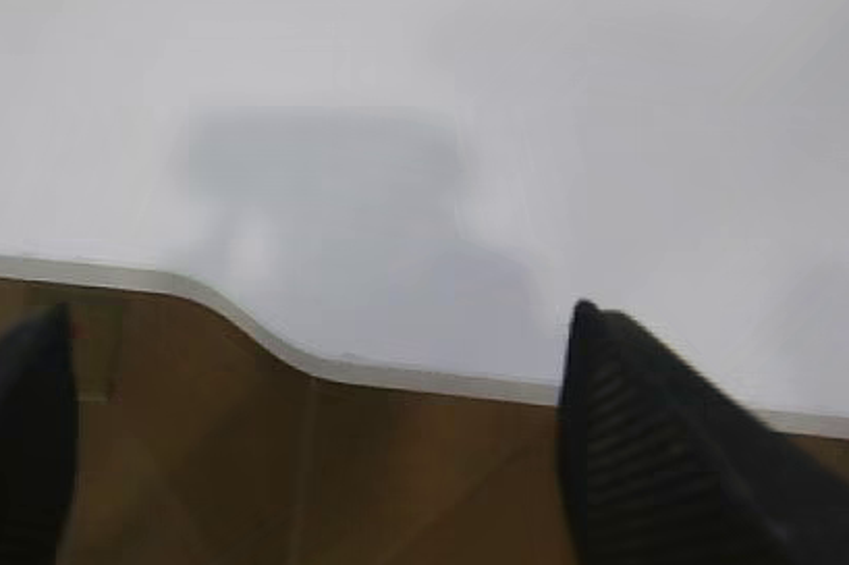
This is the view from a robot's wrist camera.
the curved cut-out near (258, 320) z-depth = 33.7 centimeters
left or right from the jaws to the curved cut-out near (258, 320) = Left
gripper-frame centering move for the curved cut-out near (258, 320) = Left by 1.6 centimeters, down by 11.2 centimeters
